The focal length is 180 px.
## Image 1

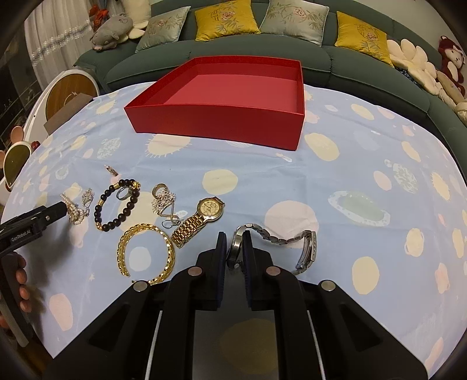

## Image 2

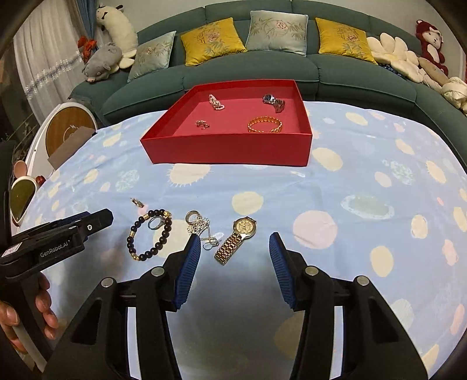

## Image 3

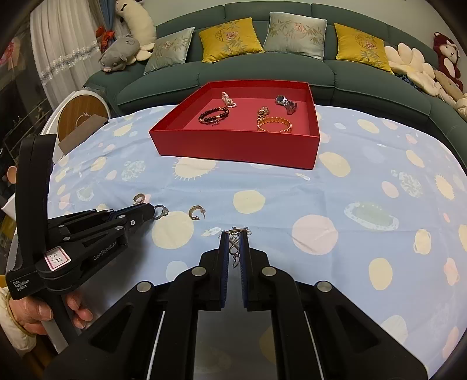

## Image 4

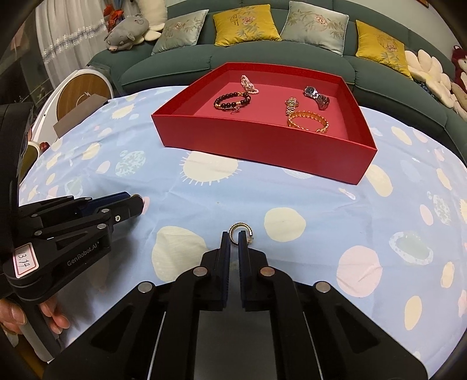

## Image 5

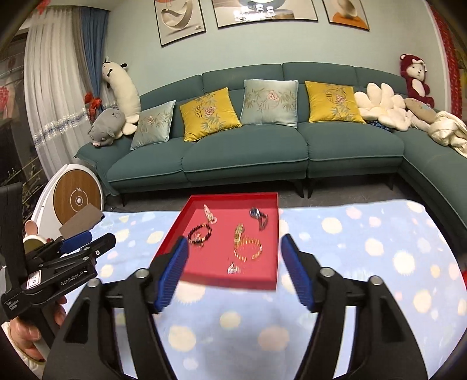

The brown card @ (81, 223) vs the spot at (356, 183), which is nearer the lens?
the brown card @ (81, 223)
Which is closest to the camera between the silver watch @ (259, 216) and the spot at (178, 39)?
the silver watch @ (259, 216)
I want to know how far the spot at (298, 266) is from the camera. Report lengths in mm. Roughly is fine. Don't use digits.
eighty-four millimetres
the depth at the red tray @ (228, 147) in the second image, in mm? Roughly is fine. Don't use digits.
two hundred twenty-four millimetres
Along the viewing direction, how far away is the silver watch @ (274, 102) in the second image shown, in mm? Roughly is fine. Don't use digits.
three hundred forty-nine millimetres
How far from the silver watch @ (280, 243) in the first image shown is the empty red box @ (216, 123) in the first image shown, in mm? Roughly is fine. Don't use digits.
one hundred forty-four millimetres
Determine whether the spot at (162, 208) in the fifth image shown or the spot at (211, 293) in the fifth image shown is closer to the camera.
the spot at (211, 293) in the fifth image shown
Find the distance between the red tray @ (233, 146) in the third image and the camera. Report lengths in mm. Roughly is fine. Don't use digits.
two hundred twenty-five millimetres
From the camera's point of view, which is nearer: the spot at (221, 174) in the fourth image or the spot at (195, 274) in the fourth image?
the spot at (195, 274) in the fourth image
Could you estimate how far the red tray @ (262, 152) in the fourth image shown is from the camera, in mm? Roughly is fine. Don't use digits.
one hundred seventy-five millimetres
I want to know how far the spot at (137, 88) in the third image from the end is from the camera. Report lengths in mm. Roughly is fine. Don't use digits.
nine hundred fifty millimetres
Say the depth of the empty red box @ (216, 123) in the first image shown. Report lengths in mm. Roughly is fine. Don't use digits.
one hundred ninety-five millimetres
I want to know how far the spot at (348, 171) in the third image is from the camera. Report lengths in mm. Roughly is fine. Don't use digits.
two hundred five millimetres
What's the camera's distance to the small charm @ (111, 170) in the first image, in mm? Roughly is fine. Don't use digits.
two hundred millimetres
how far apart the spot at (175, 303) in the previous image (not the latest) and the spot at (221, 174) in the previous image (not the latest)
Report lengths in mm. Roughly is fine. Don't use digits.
one hundred forty millimetres
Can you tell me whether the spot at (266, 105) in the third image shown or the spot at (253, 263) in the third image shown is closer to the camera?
the spot at (253, 263) in the third image shown
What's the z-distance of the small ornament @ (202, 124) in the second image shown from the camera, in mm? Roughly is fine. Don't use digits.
three hundred thirty-six millimetres
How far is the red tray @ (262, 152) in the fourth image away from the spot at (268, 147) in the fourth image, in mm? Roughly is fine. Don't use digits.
nine millimetres
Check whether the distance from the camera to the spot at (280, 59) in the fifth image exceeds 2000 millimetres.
no
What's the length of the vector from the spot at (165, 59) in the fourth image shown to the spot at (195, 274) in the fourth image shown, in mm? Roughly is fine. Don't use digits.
one thousand one hundred seventy-two millimetres
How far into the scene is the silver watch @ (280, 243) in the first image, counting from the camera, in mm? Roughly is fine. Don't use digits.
one hundred thirty-five millimetres
